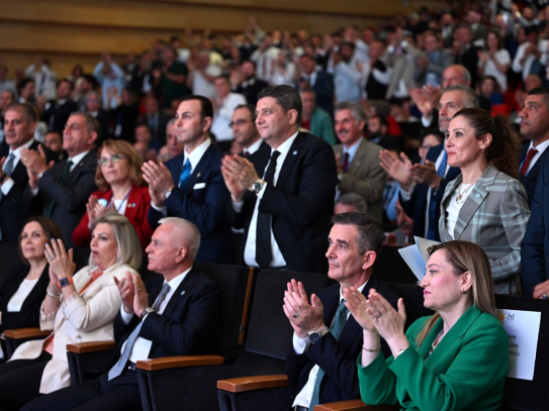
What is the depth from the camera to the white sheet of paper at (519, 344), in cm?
444.5
